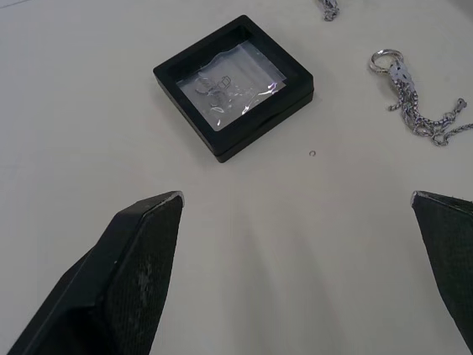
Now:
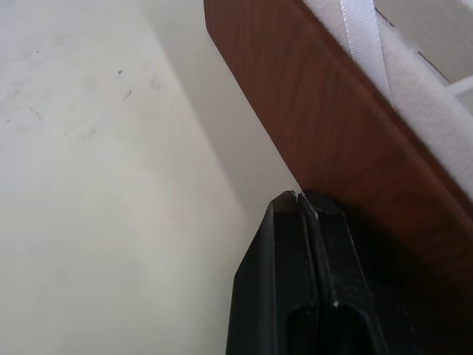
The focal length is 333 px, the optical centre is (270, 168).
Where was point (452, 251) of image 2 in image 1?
out of view
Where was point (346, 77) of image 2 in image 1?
out of view
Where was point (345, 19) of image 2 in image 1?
out of view
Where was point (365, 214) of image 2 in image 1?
out of view
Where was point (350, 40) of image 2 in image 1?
out of view
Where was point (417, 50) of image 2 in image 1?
out of view
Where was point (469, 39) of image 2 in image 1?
out of view
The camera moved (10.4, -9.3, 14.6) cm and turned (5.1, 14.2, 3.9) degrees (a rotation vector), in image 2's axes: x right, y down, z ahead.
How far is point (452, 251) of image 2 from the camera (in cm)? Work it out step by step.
Match in image 1: out of view, so can't triangulate
Depth by eye ≈ 5.8 cm
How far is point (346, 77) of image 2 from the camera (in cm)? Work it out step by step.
Match in image 1: out of view, so can't triangulate
Depth by eye ≈ 6.4 cm
